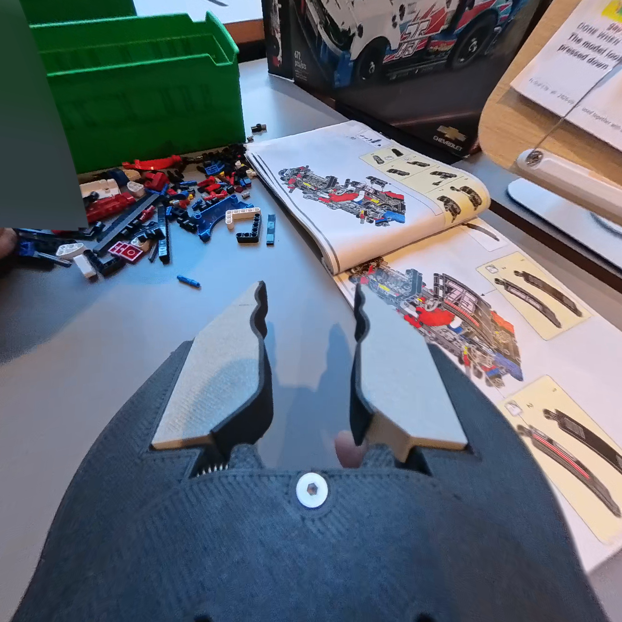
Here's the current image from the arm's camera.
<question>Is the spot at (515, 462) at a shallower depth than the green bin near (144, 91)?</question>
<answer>yes</answer>
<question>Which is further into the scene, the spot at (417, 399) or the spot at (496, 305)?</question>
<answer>The spot at (496, 305) is further away.</answer>
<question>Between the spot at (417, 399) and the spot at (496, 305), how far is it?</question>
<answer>Around 215 millimetres.</answer>
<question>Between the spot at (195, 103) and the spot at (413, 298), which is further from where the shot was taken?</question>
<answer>The more distant is the spot at (195, 103).</answer>
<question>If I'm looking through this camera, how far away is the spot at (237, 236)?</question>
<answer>That's 279 millimetres.</answer>
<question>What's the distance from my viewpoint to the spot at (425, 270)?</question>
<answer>Close to 255 millimetres.</answer>
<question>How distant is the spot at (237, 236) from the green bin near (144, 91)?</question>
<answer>It comes to 212 millimetres.</answer>
